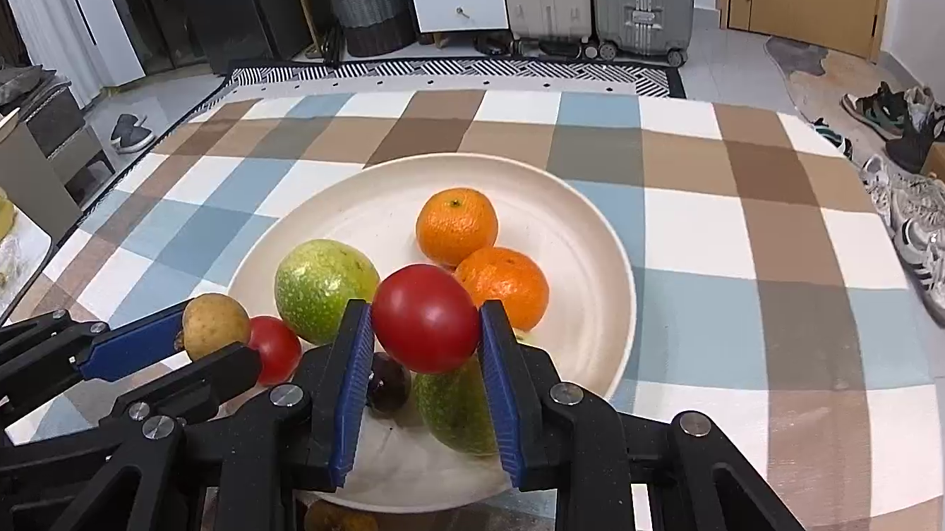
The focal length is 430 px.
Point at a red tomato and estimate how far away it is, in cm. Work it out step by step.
Location: (424, 316)
Endpoints: (393, 274), (457, 366)
Apparent size = sqrt((457 - 393)**2 + (366 - 274)**2) = 112 px
Real size ~ 3.1 cm
Distance from the camera = focal length * real size / apparent size = 430 * 3.1 / 112 = 11.9 cm
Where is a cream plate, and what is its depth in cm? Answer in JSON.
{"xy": [404, 472], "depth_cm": 14.7}
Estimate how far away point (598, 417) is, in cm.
7.1
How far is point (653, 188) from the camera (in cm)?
24.0
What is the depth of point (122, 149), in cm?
162.5
